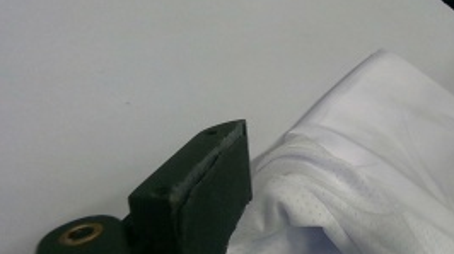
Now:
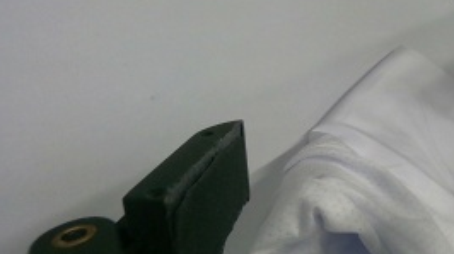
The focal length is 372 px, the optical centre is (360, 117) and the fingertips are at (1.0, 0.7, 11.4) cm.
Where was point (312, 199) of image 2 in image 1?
[275, 194]
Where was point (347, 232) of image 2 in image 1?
[311, 226]
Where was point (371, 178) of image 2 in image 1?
[340, 175]
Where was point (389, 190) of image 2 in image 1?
[358, 186]
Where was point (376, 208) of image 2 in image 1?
[341, 203]
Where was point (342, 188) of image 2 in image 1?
[307, 184]
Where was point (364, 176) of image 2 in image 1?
[333, 173]
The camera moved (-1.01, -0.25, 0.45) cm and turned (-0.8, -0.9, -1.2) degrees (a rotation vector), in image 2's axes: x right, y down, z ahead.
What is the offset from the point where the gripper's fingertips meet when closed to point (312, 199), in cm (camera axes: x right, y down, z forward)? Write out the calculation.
In image 1: (275, 194)
Lens distortion: small
Corrected for the turn = (275, 194) rotated by (0.8, 0.9, 1.2) degrees = (280, 187)
Disparity in x = 280 - 312 = -32 px
Pixels from centre = 280 - 360 = -80 px
Depth = (focal length * move right - pixels from centre * move ahead) / disparity = (372 * (-1.01) - (-80) * 0.45) / (-32) = (-375.72 - (-36)) / (-32) = -339.72 / (-32) = 10.6 cm
Right of the camera = (x - centre x) * depth / focal length = (312 - 360) * 10.6 / 372 = -1.4 cm
Down from the camera = (y - centre y) * depth / focal length = (199 - 117) * 10.6 / 372 = 2.3 cm
Offset = (right, down, depth) - fingertips = (-1.4, 2.3, 10.6) - (1.0, 0.7, 11.4) = (-2.4, 1.6, -0.8) cm
Between the fingers? maybe
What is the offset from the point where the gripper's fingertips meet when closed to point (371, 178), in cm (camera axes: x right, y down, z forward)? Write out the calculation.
In image 1: (340, 175)
Lens distortion: small
Corrected for the turn = (340, 175) rotated by (0.8, 0.9, 1.2) degrees = (345, 169)
Disparity in x = 345 - 371 = -26 px
Pixels from centre = 345 - 360 = -15 px
Depth = (focal length * move right - pixels from centre * move ahead) / disparity = (372 * (-1.01) - (-15) * 0.45) / (-26) = (-375.72 - (-6.75)) / (-26) = -368.97 / (-26) = 14.2 cm
Right of the camera = (x - centre x) * depth / focal length = (371 - 360) * 14.2 / 372 = 0.4 cm
Down from the camera = (y - centre y) * depth / focal length = (178 - 117) * 14.2 / 372 = 2.3 cm
Offset = (right, down, depth) - fingertips = (0.4, 2.3, 14.2) - (1.0, 0.7, 11.4) = (-0.6, 1.6, 2.8) cm
Between the fingers? no
